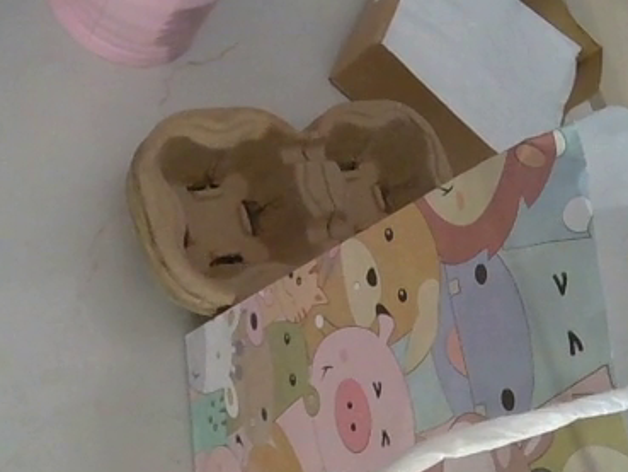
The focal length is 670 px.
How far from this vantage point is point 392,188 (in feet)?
1.52

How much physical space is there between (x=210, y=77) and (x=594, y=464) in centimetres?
36.7

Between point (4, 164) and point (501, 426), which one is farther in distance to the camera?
point (4, 164)

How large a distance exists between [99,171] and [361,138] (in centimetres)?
16.4

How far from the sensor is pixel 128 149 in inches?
15.99

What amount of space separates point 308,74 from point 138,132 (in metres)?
0.15

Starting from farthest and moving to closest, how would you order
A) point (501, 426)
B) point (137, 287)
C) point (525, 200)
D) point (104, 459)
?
point (137, 287), point (104, 459), point (525, 200), point (501, 426)

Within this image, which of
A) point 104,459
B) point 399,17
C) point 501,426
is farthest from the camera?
point 399,17

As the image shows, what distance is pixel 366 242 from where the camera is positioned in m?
0.24

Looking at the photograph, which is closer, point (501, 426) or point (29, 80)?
point (501, 426)

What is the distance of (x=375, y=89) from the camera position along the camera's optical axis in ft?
1.66

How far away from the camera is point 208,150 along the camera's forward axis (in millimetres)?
368

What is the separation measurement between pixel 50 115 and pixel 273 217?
0.14 metres

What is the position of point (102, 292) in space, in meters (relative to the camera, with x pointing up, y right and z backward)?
(-0.031, -0.118, -0.368)

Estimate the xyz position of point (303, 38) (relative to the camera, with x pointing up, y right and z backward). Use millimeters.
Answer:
(148, -8, -518)

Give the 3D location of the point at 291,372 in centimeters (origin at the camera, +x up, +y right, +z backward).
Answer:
(-5.7, -0.9, -27.8)

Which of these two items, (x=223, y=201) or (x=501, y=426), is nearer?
(x=501, y=426)

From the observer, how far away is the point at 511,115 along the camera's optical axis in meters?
0.58

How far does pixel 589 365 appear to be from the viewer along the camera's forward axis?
0.16 metres

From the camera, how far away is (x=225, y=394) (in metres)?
0.33

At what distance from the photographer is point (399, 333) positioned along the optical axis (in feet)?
0.73

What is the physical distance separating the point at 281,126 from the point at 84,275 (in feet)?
0.45

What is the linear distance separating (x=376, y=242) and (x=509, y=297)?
0.06 m
